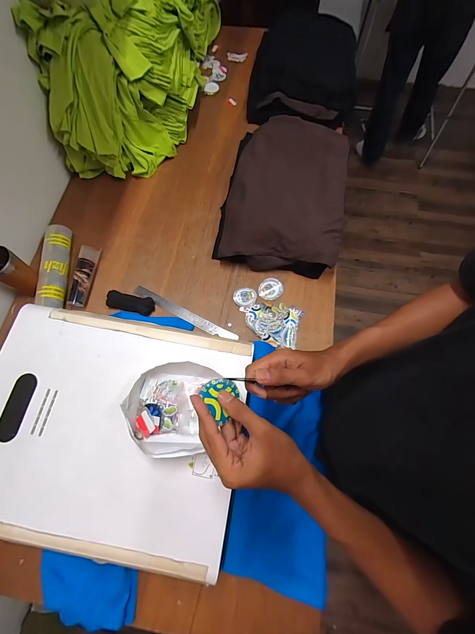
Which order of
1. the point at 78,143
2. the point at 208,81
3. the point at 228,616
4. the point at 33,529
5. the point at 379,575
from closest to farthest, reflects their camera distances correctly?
the point at 379,575
the point at 33,529
the point at 228,616
the point at 78,143
the point at 208,81

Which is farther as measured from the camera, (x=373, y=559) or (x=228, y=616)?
(x=228, y=616)

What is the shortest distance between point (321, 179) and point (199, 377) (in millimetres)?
722

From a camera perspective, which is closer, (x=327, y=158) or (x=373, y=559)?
(x=373, y=559)

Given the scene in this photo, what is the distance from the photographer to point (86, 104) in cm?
76.2

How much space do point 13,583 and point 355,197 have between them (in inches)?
87.36

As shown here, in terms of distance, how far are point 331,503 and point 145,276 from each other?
0.71m

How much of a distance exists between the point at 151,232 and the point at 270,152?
1.461ft

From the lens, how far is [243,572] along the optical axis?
1.751ft

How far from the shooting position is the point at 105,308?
780 millimetres

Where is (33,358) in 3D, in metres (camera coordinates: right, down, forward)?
(-0.405, 0.081, 0.552)

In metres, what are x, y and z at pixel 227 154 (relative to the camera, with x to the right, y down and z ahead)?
(-0.034, -0.549, 0.945)

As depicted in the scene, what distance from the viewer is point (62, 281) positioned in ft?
2.53

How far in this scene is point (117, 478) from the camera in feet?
1.61

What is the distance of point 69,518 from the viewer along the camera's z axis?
1.543 ft

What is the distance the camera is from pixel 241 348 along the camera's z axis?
0.57 m

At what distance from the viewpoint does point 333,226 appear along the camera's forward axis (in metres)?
0.79

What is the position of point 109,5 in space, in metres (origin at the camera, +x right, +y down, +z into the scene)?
(-0.330, -0.804, 0.719)

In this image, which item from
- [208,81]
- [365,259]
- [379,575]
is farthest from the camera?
[365,259]

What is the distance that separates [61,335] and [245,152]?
28.36 inches

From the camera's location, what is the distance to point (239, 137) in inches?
38.23

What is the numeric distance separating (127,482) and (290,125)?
1025mm

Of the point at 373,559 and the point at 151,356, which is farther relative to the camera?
the point at 151,356
